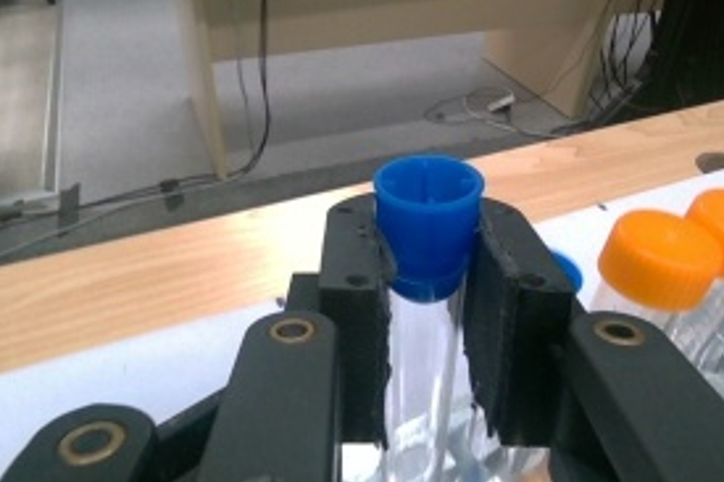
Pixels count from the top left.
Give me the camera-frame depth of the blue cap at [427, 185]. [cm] 11.9
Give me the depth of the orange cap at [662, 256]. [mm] 109
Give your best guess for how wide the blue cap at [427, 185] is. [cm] 1.6
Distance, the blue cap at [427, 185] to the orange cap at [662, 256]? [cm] 4.7
